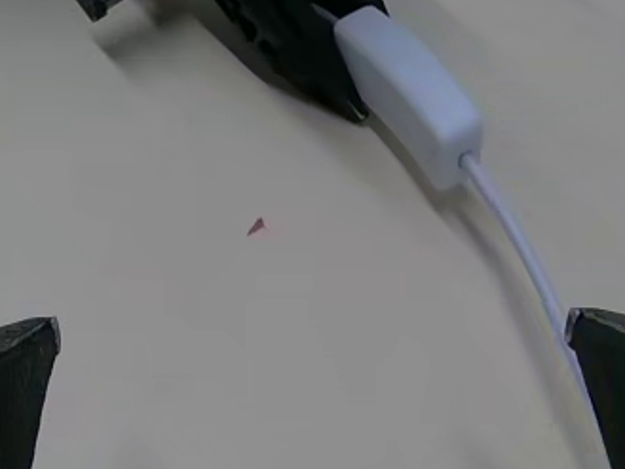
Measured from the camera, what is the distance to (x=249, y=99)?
0.796 ft

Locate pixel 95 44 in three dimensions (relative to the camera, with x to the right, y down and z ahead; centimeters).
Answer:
(-7.2, -6.4, 24.8)

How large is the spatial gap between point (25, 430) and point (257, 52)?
0.624ft

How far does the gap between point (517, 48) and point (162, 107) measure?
12.9 centimetres

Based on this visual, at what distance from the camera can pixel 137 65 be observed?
0.24 meters

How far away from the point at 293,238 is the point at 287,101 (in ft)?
0.17

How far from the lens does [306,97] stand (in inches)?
9.69

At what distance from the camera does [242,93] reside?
24.3 cm

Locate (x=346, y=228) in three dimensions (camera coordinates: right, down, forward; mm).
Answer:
(10, -1, 218)

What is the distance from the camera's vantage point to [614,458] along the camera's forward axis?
0.308 ft

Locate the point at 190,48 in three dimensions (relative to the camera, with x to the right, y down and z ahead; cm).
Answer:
(-4.1, -6.3, 25.3)

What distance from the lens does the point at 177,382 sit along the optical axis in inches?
6.90

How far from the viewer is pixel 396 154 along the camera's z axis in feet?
0.78

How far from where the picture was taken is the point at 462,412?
0.612 ft

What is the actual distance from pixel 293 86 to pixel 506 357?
10.9 centimetres

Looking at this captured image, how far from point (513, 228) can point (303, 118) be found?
7.3 centimetres

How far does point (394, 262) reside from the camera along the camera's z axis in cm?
21.2

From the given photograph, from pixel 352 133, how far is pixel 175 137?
0.06 metres
